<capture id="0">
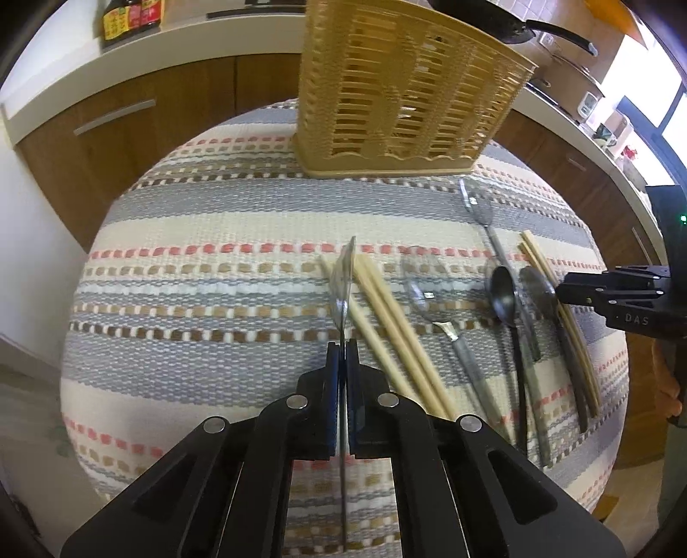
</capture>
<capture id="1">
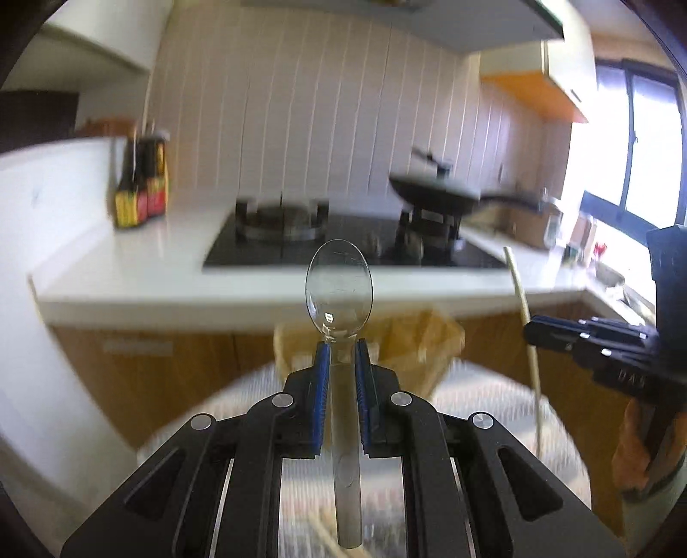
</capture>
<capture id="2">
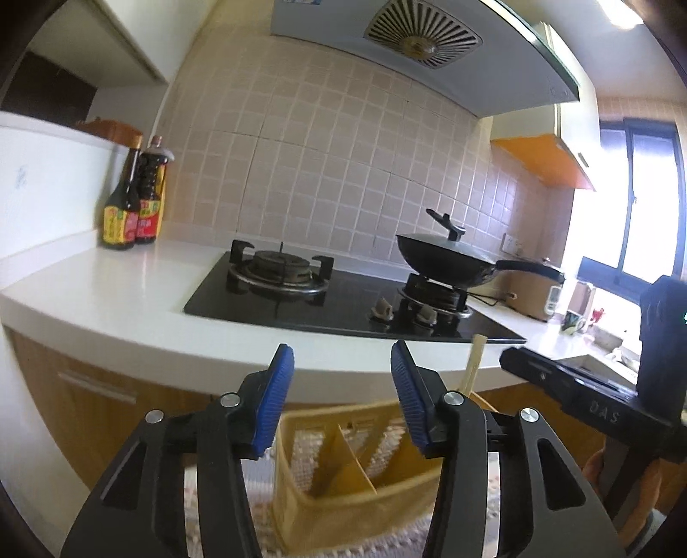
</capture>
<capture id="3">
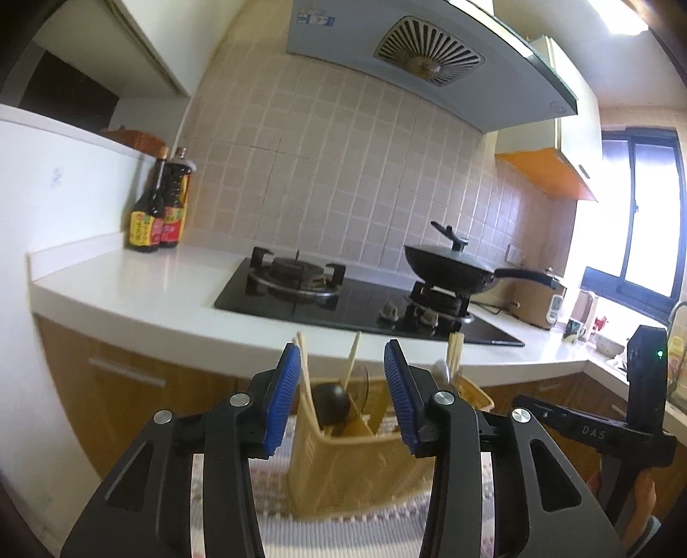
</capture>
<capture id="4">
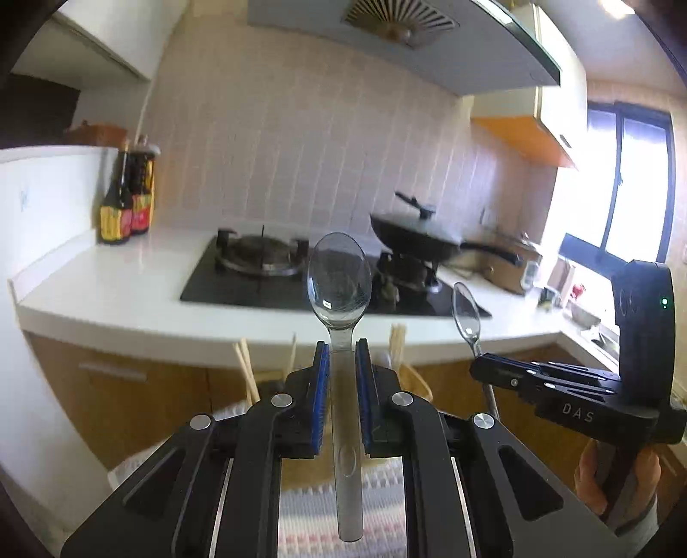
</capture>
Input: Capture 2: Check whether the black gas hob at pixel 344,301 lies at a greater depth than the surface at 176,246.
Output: no
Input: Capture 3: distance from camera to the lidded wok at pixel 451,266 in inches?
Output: 24.2in
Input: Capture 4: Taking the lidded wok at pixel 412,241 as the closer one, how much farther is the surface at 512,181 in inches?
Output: 18.3in
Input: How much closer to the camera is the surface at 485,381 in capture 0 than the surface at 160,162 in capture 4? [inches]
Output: 19.6in
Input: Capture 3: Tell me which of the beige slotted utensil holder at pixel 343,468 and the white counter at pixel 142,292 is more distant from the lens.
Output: the white counter
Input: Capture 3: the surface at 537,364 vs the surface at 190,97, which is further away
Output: the surface at 190,97
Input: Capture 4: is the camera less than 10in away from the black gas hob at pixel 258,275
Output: no
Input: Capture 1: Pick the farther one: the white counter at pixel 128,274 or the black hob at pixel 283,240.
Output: the black hob
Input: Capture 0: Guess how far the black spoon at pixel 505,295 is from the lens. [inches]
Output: 6.1in
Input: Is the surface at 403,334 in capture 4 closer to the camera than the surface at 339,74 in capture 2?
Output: yes
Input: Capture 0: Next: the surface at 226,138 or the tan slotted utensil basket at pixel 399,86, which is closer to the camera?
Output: the tan slotted utensil basket at pixel 399,86
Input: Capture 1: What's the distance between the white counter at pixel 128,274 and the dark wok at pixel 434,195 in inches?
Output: 26.7in
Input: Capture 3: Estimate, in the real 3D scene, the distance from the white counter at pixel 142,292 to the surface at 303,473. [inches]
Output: 13.8in
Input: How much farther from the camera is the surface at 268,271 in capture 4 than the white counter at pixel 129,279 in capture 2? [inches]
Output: 8.5in
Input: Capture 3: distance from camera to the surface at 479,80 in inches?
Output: 23.6in
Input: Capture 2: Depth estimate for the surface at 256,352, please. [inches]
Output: 10.7in
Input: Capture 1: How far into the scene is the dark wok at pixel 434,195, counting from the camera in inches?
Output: 23.7in
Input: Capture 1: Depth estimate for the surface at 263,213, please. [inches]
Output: 23.1in
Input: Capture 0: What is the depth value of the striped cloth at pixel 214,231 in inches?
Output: 6.3in
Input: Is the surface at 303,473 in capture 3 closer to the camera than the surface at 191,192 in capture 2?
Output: yes
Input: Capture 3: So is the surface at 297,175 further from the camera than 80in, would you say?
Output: no
